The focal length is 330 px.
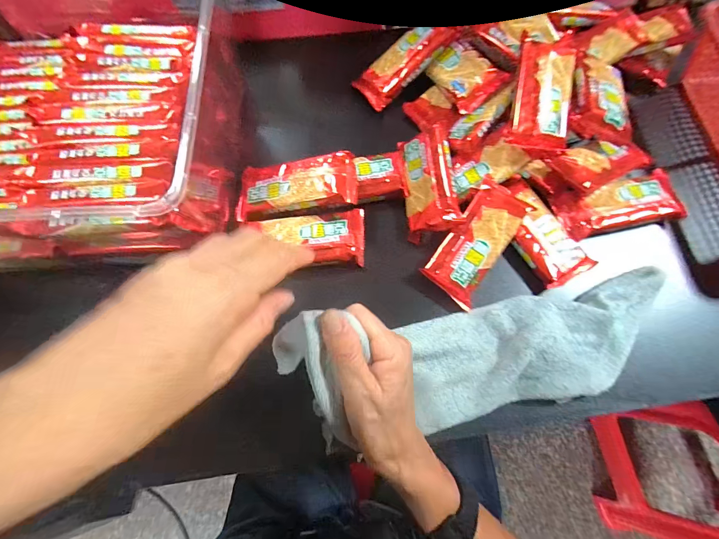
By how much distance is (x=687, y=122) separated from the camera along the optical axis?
38.9 cm

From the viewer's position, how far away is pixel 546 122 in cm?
31.8

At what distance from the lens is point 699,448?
92.1 centimetres

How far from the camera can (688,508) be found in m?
0.907

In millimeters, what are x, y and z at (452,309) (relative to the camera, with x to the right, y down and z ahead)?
(90, 39, 320)

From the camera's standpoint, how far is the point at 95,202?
0.236m

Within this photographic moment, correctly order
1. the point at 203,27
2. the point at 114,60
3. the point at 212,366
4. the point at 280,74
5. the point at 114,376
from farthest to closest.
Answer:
the point at 280,74, the point at 114,60, the point at 203,27, the point at 212,366, the point at 114,376

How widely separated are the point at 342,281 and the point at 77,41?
1.036 ft

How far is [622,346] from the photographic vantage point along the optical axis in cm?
30.6

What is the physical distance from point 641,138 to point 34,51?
70.0 cm

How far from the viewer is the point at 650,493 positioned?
0.913 meters

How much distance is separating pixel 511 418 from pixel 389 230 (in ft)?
2.908

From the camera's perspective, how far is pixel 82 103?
0.853 ft

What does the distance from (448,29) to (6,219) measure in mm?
444

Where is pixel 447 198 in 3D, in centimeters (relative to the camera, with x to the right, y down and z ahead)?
(8.5, -6.8, 32.0)

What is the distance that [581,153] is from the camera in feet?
1.119

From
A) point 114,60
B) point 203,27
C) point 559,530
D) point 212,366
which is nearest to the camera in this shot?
point 212,366

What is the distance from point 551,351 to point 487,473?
0.991 ft

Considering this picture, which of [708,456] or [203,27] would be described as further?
[708,456]

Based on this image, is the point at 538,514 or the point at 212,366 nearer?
the point at 212,366

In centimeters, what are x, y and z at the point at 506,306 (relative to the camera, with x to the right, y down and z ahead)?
(13.7, 3.5, 30.9)

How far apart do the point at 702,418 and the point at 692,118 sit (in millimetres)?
554

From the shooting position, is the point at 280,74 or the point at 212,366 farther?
the point at 280,74
